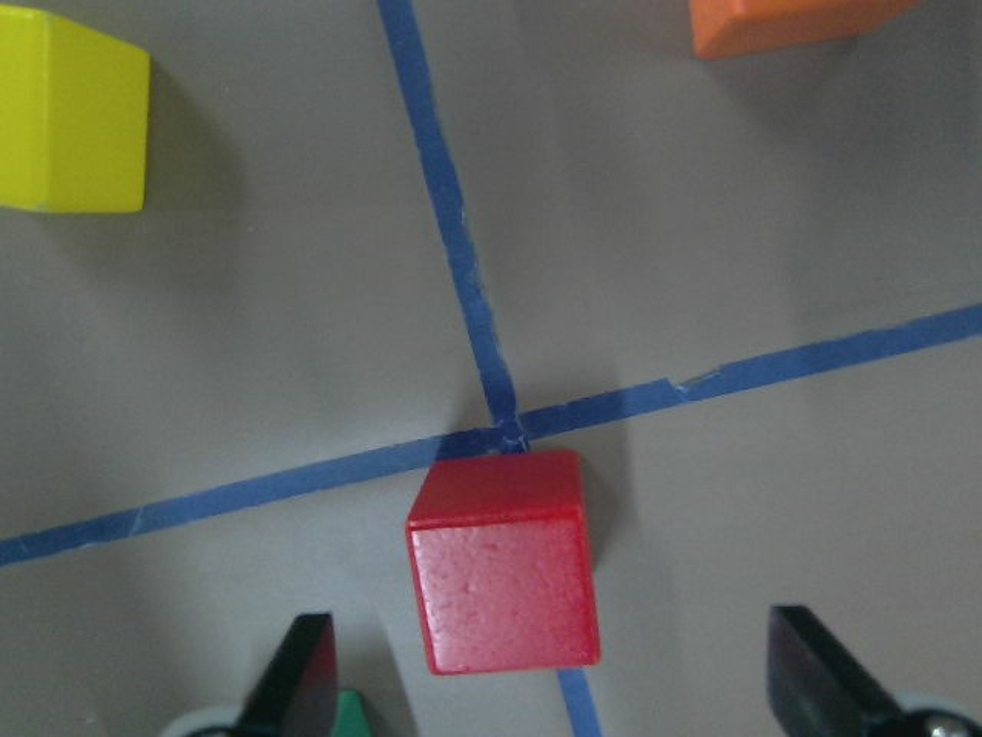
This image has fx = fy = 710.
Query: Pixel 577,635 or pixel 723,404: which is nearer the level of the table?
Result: Pixel 723,404.
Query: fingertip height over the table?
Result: Around 8.4 cm.
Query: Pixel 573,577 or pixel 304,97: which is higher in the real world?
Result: Pixel 573,577.
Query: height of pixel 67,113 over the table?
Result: Around 4.2 cm.
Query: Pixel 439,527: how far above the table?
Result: Around 4.7 cm.
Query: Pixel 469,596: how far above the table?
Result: Around 4.8 cm.
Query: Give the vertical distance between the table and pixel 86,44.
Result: Around 3.5 cm.
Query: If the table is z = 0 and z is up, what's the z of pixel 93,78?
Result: Around 3.2 cm.
